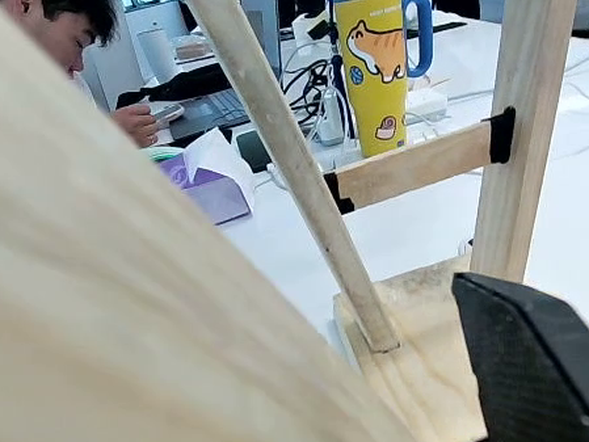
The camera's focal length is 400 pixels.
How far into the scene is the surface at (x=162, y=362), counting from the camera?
About 6.4 cm.

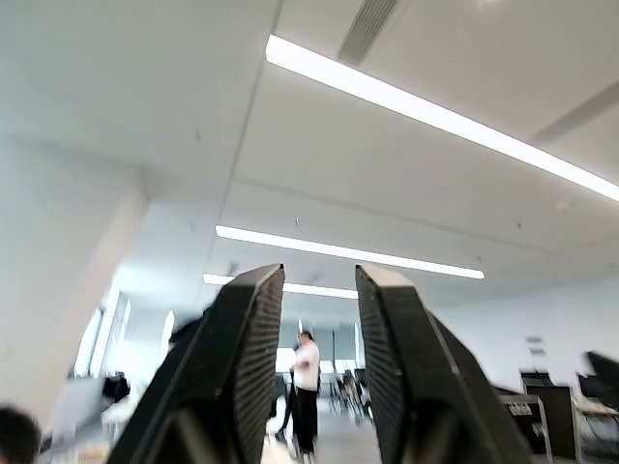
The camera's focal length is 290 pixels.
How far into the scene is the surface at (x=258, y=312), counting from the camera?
About 6.8 cm.

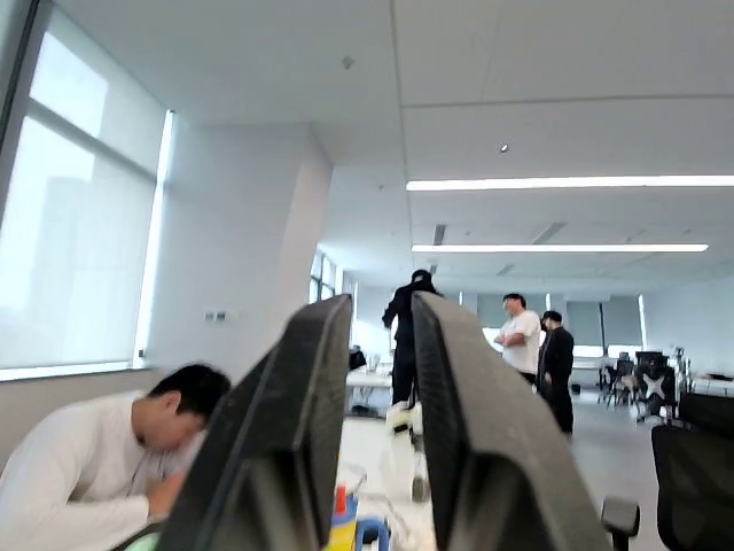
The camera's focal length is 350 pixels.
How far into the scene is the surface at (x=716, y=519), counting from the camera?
About 109.5 cm.

